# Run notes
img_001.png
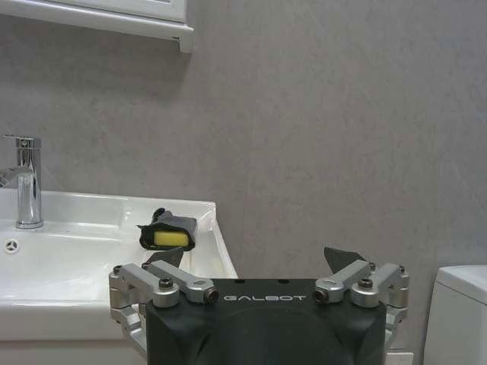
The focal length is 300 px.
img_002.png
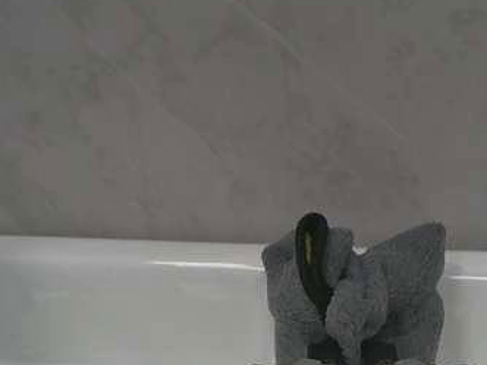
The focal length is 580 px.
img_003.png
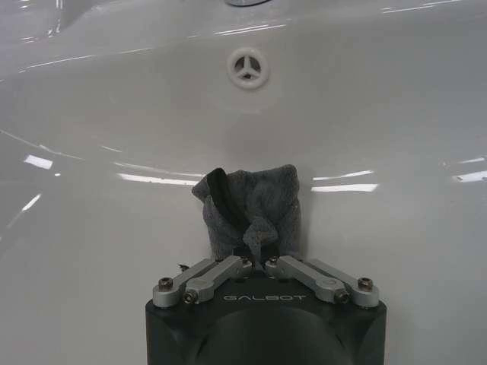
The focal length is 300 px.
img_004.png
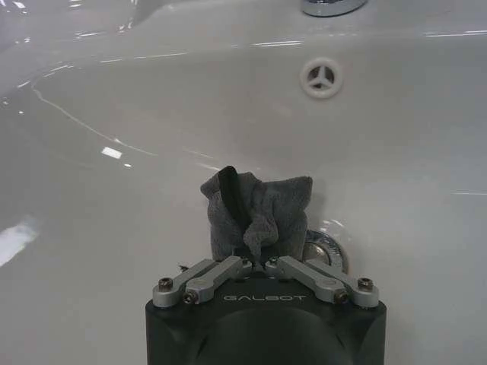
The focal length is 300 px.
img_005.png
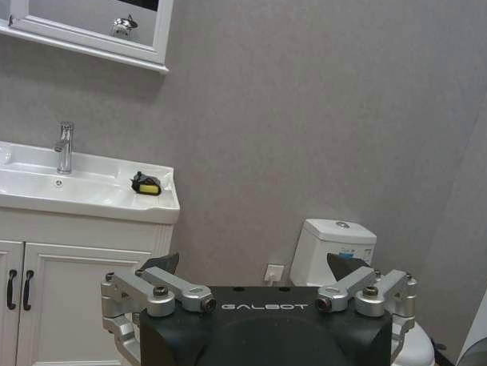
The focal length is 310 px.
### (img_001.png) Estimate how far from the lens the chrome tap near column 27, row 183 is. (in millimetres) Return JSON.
{"result_mm": 610}

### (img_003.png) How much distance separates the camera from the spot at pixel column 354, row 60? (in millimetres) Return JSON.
{"result_mm": 179}

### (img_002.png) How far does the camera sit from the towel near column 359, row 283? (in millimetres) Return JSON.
{"result_mm": 201}

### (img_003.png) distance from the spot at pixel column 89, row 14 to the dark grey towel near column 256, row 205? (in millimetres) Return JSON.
{"result_mm": 237}

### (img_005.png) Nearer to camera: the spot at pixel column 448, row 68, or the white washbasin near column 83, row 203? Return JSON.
{"result": "white washbasin near column 83, row 203"}

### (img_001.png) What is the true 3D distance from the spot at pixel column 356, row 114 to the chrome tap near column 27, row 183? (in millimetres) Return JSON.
{"result_mm": 802}

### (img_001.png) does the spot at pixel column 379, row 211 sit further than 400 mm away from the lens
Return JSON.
{"result": true}

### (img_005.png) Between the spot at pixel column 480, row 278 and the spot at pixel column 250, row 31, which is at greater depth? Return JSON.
{"result": "spot at pixel column 480, row 278"}

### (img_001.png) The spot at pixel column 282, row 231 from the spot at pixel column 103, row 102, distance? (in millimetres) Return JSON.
{"result_mm": 552}

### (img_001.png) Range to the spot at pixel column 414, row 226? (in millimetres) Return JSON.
{"result_mm": 858}

